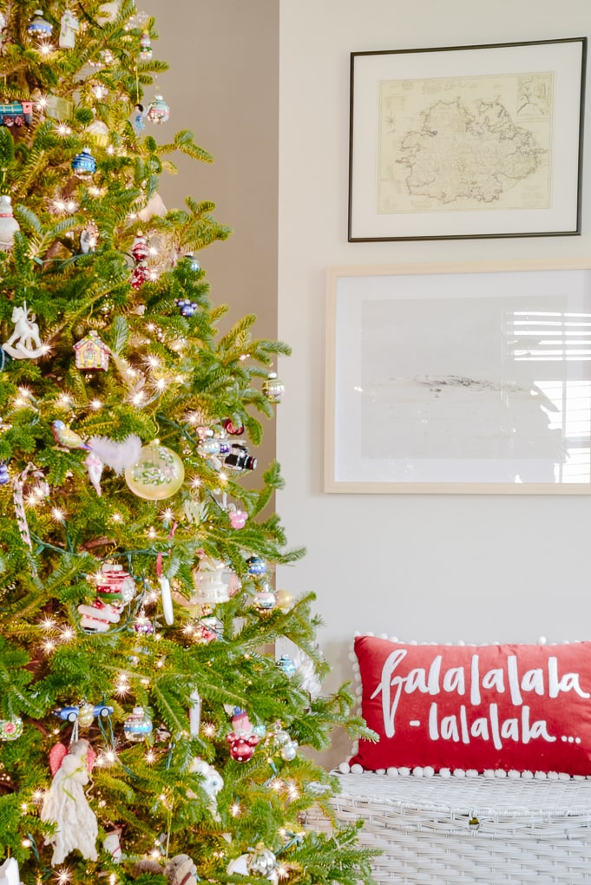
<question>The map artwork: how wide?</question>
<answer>I'd put it at 0.35 m.</answer>
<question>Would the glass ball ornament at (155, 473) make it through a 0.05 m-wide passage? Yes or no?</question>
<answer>no</answer>
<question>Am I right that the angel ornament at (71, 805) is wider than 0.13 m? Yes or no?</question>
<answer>no</answer>
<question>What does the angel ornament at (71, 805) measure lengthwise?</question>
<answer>Around 0.15 m, longest side.</answer>
